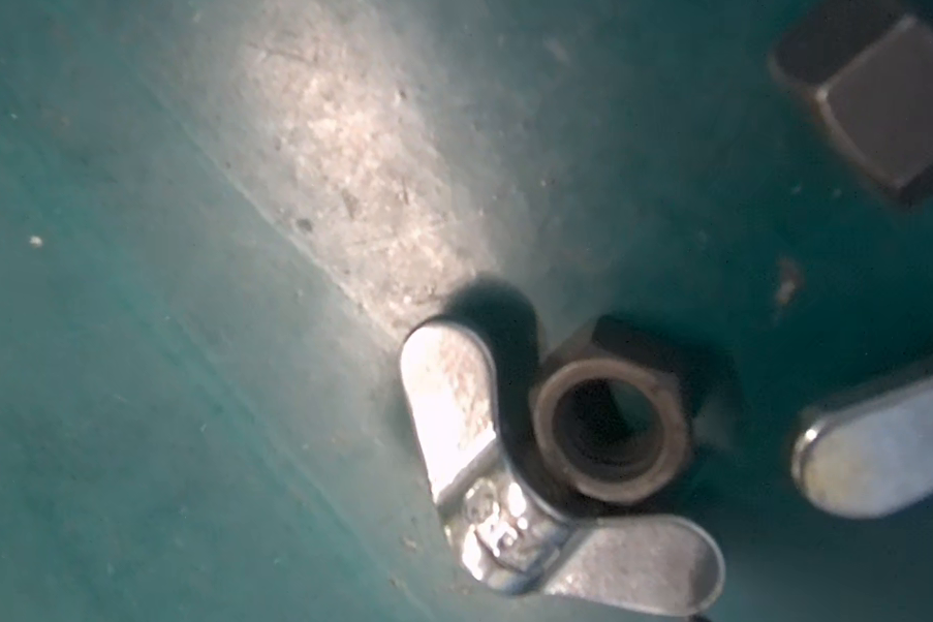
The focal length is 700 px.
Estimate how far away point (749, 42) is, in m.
0.088
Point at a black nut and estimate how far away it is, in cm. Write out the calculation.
Location: (620, 458)
Opposite edges: (577, 490), (653, 338)
Size in the image = sqrt((653 - 577)^2 + (490 - 338)^2) = 170 px
Real size: about 2.4 cm
Depth = focal length * real size / size in the image = 700 * 2.4 / 170 = 9.9 cm
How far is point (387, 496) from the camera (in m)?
0.126
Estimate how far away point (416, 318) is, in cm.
11.5
